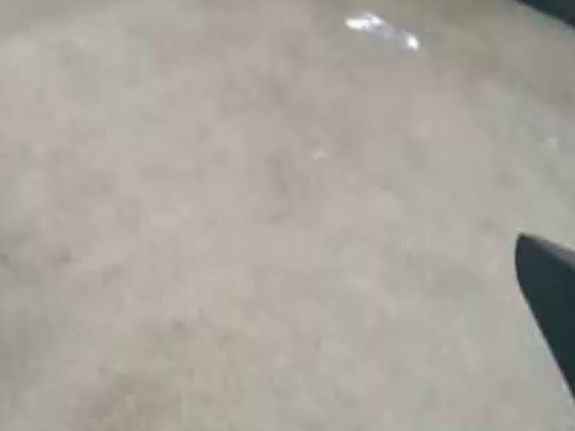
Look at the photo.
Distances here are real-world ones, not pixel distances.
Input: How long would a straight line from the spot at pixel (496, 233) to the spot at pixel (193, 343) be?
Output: They're about 38.8 cm apart.
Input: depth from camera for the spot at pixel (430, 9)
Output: It's 129.5 cm away.
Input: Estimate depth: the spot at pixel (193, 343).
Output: About 53.4 cm from the camera.
